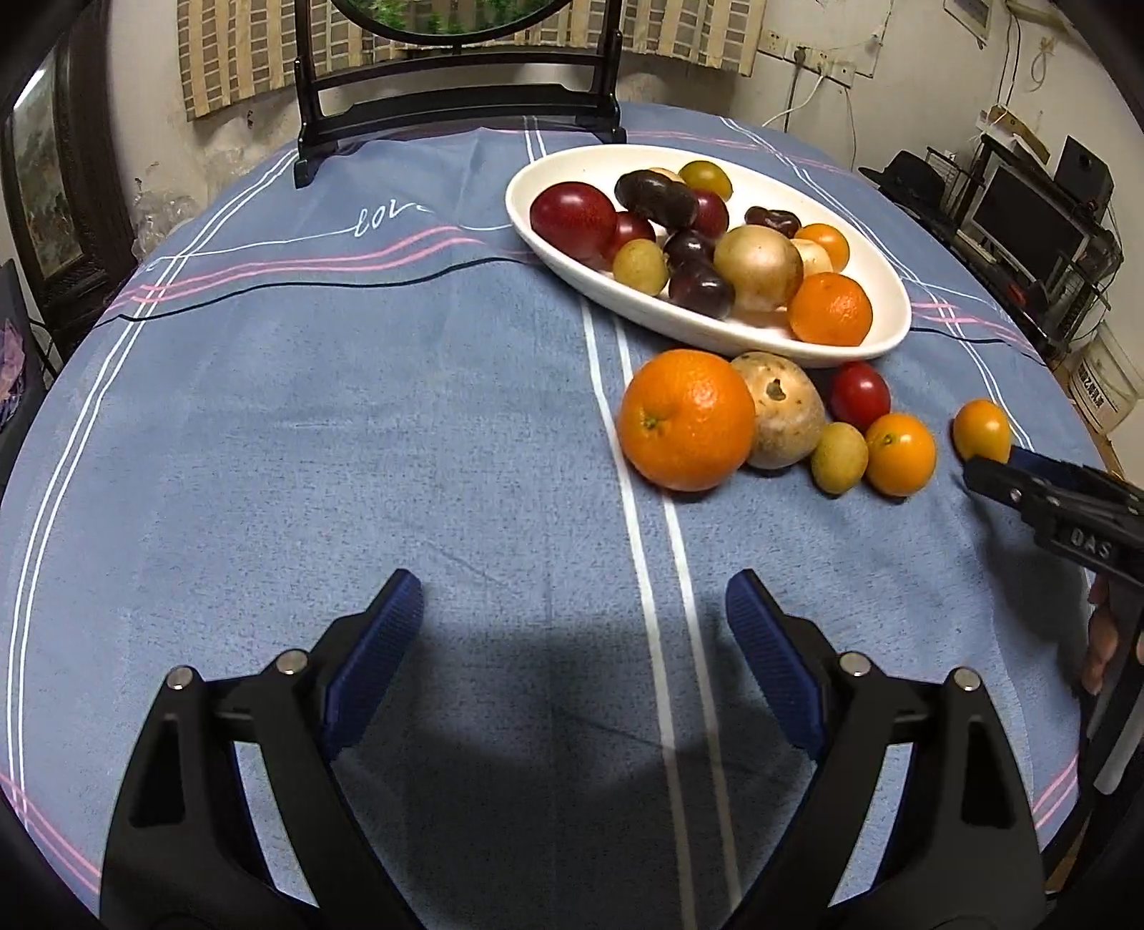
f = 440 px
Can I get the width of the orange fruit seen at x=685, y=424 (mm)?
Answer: roughly 43 millimetres
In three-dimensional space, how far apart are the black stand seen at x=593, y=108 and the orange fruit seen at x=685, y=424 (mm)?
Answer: roughly 480 millimetres
